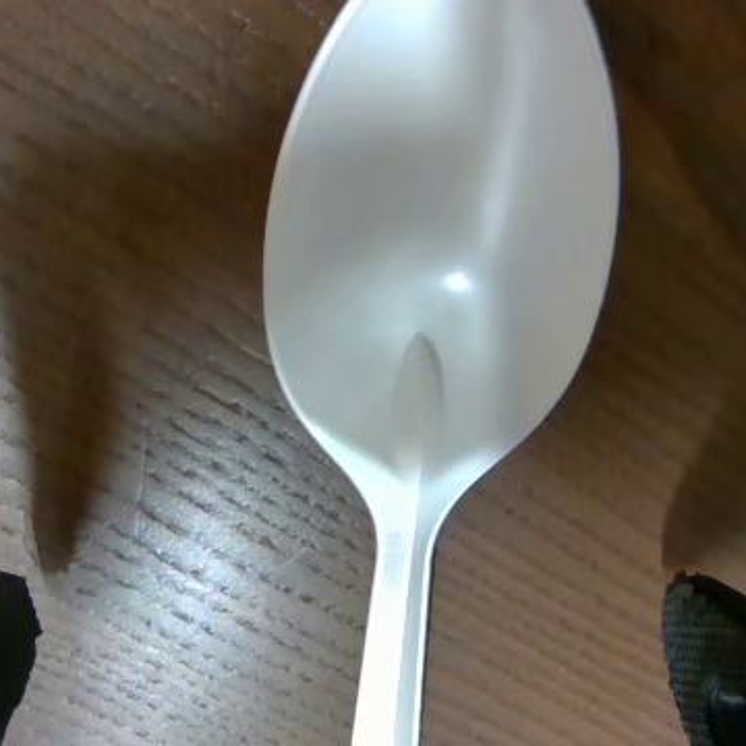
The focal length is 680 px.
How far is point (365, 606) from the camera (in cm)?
10.6
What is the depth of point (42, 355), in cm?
8.9
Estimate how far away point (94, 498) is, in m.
0.098
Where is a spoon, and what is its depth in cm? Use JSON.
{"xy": [444, 208], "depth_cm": 7.9}
